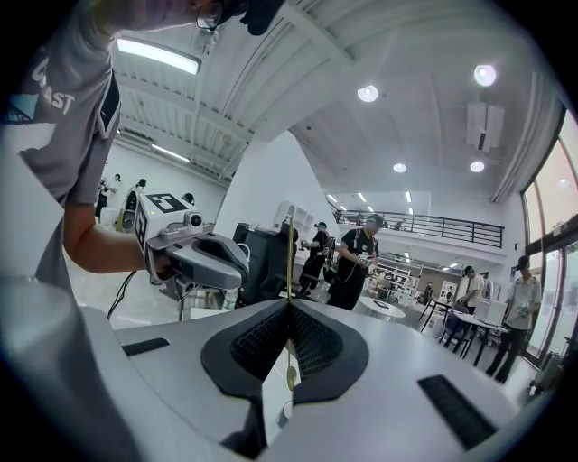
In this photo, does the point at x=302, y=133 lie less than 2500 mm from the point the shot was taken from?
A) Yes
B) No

B

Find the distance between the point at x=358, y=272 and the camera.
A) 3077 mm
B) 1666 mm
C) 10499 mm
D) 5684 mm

B

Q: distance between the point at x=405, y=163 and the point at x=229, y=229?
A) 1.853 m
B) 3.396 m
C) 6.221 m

C

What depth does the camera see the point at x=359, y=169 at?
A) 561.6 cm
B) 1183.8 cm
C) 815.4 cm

A

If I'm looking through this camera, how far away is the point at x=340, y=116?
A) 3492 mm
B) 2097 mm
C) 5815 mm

A

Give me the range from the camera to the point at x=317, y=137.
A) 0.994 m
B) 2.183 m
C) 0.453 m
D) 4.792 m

D

